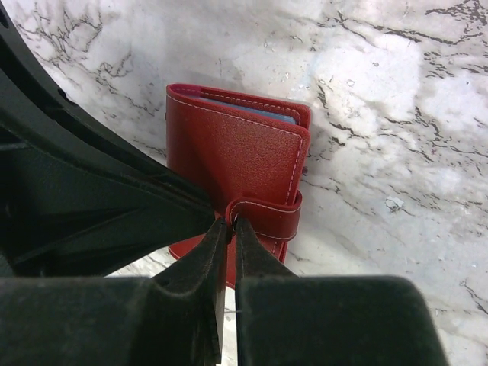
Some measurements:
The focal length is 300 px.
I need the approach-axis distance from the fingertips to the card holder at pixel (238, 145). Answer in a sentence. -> The card holder at pixel (238, 145) lies ahead of the gripper tips, along the gripper axis, by 0.8 inches.
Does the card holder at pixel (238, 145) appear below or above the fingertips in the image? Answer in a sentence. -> In the image, the card holder at pixel (238, 145) is above the fingertips.
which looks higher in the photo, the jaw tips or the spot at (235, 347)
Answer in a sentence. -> In the photo, the jaw tips appear higher than the spot at (235, 347).
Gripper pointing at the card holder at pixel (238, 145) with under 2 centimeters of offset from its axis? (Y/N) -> N
